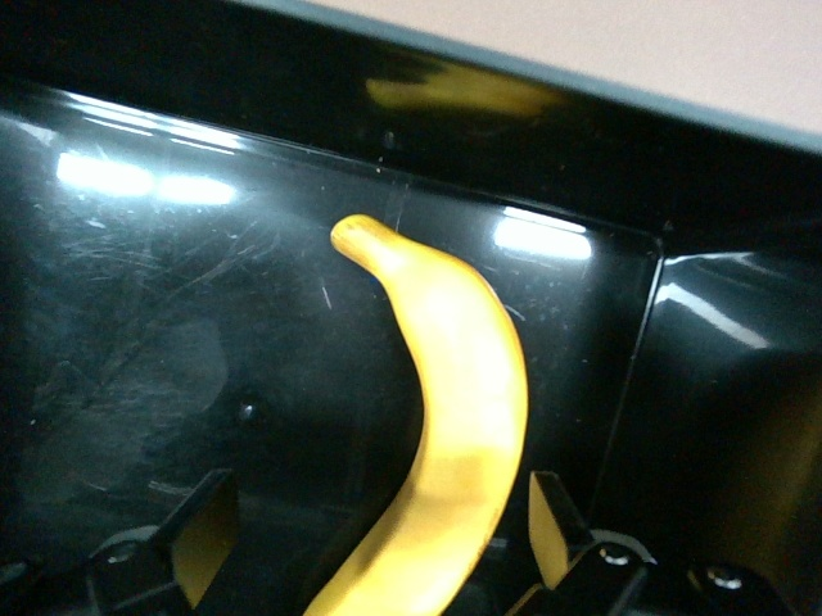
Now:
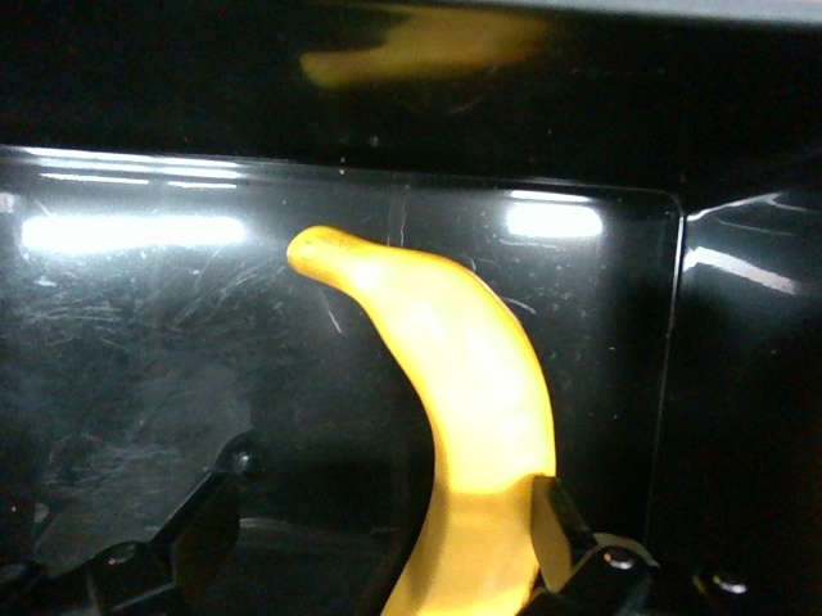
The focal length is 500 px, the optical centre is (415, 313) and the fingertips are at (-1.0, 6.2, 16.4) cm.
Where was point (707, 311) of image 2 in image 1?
[668, 341]
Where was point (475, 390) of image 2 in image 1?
[469, 378]
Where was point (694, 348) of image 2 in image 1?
[652, 371]
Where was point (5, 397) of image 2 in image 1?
[41, 319]
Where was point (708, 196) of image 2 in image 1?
[687, 246]
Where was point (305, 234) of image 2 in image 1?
[348, 219]
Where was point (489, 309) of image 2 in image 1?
[491, 311]
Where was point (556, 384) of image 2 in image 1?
[533, 384]
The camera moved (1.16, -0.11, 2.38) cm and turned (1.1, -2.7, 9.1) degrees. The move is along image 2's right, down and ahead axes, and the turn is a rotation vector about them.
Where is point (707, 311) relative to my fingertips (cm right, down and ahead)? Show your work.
In image 1: (668, 341)
Lens distortion: small
Without the rotation = (668, 341) rotated by (-1.1, 2.7, -9.1) degrees = (700, 308)
Disparity in x = 700 − 707 = -7 px, too small to triangulate
Estimated depth ≈ 16.2 cm
Right of the camera = (x − centre x) × depth ÷ focal length = (707 − 415) × 16.2 ÷ 500 = 9.5 cm
Down from the camera = (y − centre y) × depth ÷ focal length = (311 − 313) × 16.2 ÷ 500 = -0.1 cm
Offset = (right, down, depth) − fingertips = (9.5, -0.1, 16.2) − (-1.0, 6.2, 16.4) = (10.5, -6.3, -0.2) cm
Between the fingers? no
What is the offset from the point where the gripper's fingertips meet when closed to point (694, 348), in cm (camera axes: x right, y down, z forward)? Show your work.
In image 1: (652, 371)
Lens distortion: small
Without the rotation = (652, 371) rotated by (-1.1, 2.7, -9.1) degrees = (689, 341)
Disparity in y = 341 − 348 = -7 px, too small to triangulate
Estimated depth ≈ 16.6 cm
Right of the camera = (x − centre x) × depth ÷ focal length = (694 − 415) × 16.6 ÷ 500 = 9.3 cm
Down from the camera = (y − centre y) × depth ÷ focal length = (348 − 313) × 16.6 ÷ 500 = 1.2 cm
Offset = (right, down, depth) − fingertips = (9.3, 1.2, 16.6) − (-1.0, 6.2, 16.4) = (10.3, -5.0, 0.2) cm
Between the fingers? no
